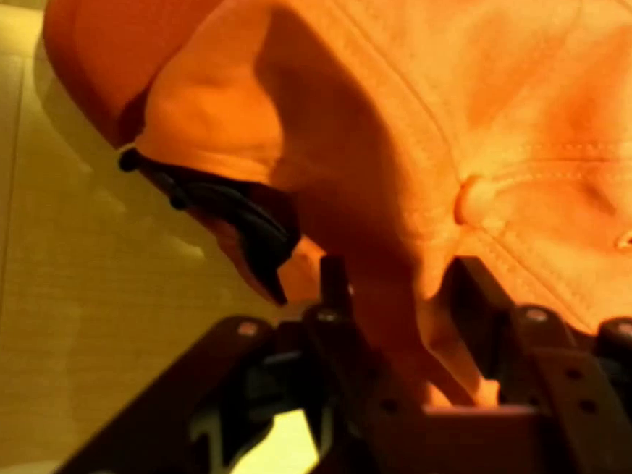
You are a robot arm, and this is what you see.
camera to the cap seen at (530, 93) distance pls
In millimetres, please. About 150 millimetres from the camera.
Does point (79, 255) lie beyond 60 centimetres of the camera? nope
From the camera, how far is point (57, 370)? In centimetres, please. I'd estimate 25.6 centimetres.
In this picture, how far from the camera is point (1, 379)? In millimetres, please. 252 millimetres, roughly.
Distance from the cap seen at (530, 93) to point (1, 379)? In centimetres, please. Around 25.8 centimetres.
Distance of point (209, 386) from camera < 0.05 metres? nope
